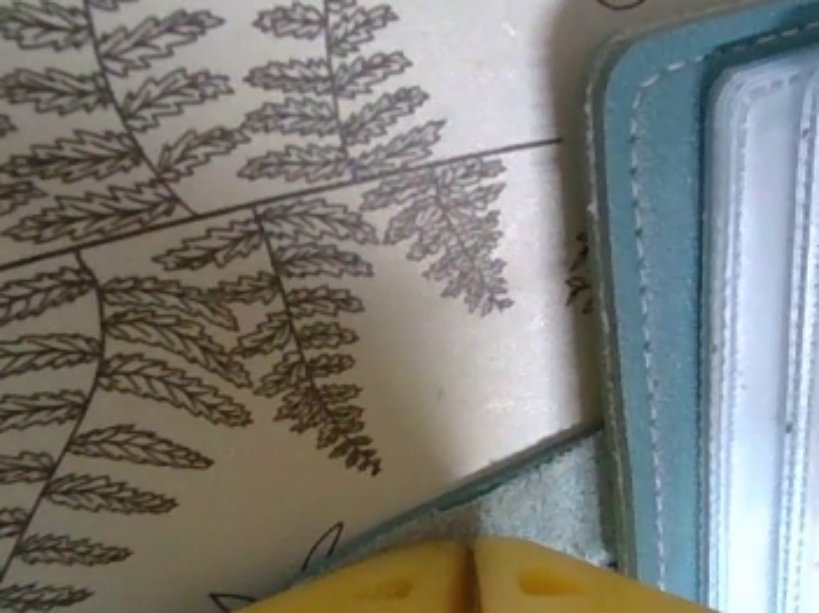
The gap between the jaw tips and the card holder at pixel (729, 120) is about 2 inches.
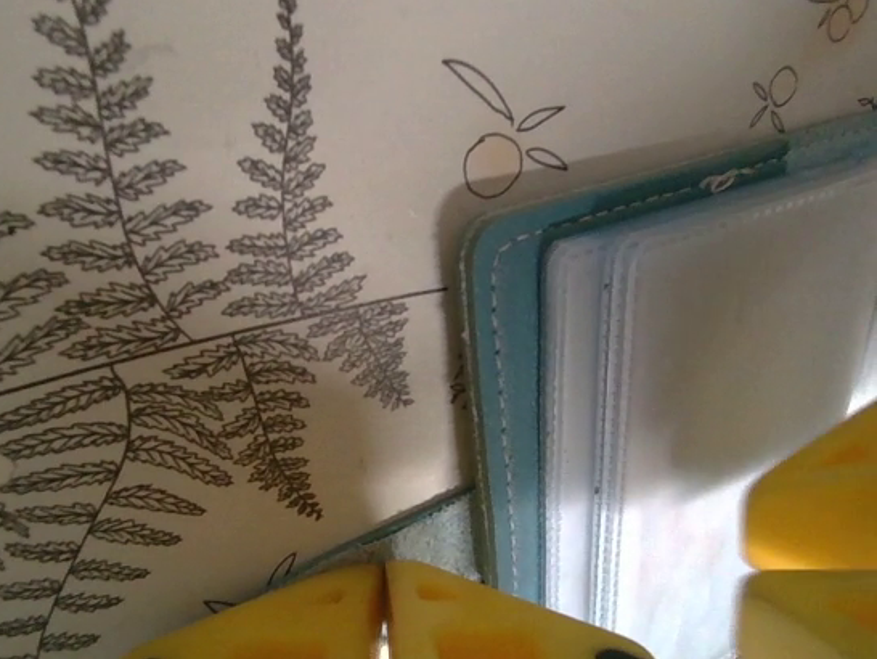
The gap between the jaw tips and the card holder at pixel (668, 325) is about 2 inches.
